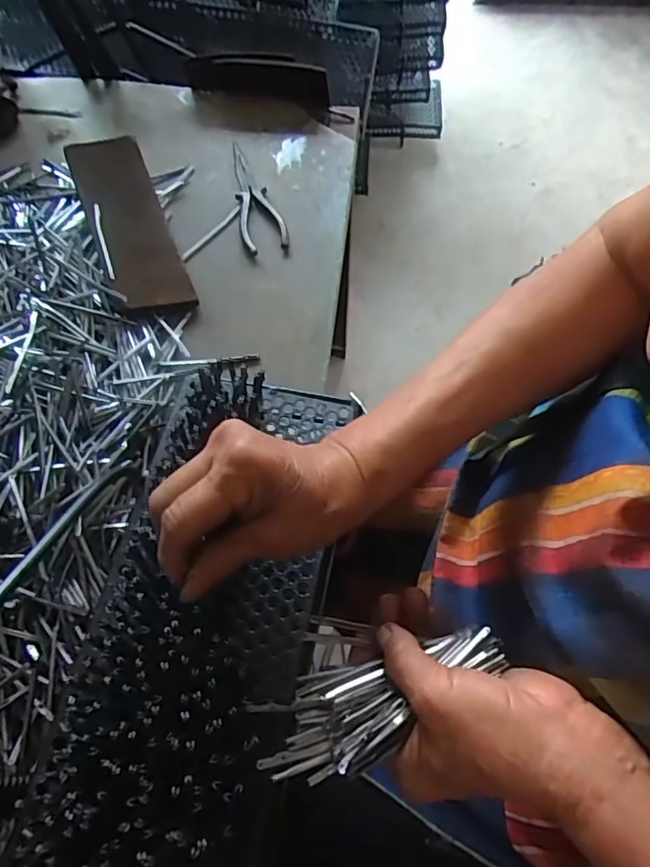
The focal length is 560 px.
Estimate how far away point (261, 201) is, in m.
0.653
